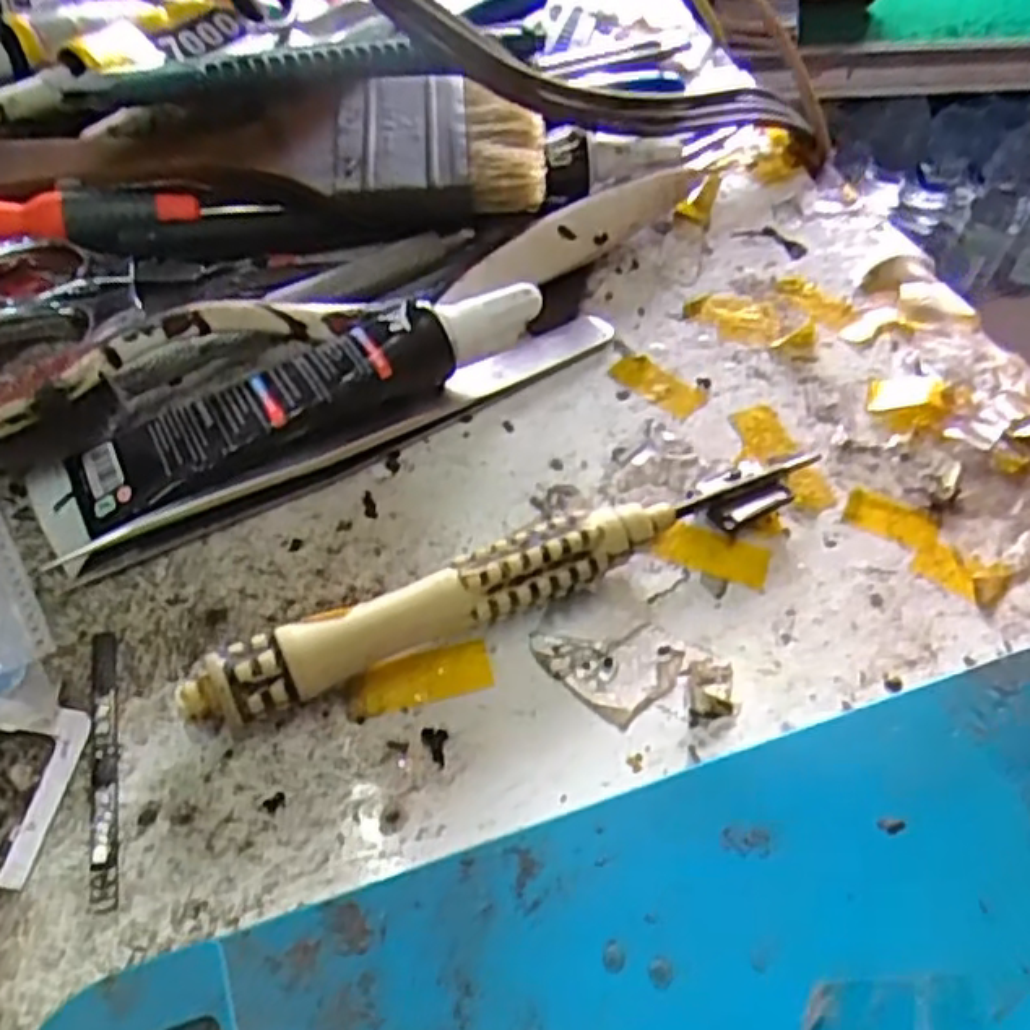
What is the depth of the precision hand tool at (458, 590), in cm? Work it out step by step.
Opposite edges: (177, 708), (821, 456)
Physical size parallel to the image plane ~ 12.8 cm
Size in the image = sqrt((821 - 177)**2 + (708 - 456)**2) = 692 px
Focal length ~ 930 px
Depth = focal length * physical size / size in the image = 930 * 12.8 / 692 = 17.2 cm
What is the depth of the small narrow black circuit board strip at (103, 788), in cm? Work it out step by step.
Opposite edges: (103, 633), (103, 912)
Physical size parallel to the image plane ~ 4.6 cm
Size in the image = 912 - 633 = 279 px
Depth = focal length * physical size / size in the image = 930 * 4.6 / 279 = 15.3 cm
